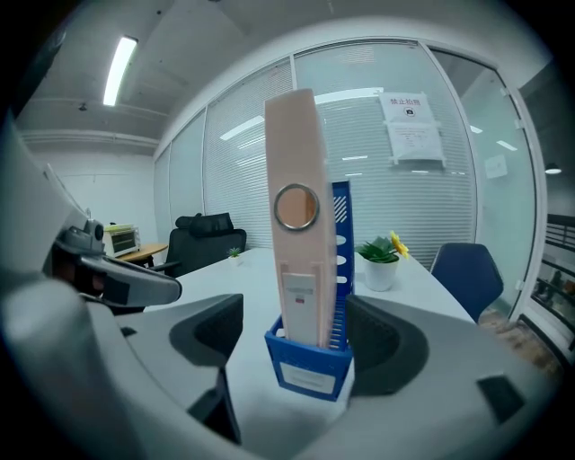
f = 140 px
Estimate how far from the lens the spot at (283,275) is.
Its depth is about 9.5 centimetres.

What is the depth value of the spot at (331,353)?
It's roughly 8.8 centimetres from the lens.

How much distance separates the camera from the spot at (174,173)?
Close to 154.5 centimetres.

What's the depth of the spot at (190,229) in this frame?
87.5 centimetres or so.

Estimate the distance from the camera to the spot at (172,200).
Roughly 163.4 centimetres.

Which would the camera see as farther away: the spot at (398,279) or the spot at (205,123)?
Probably the spot at (205,123).

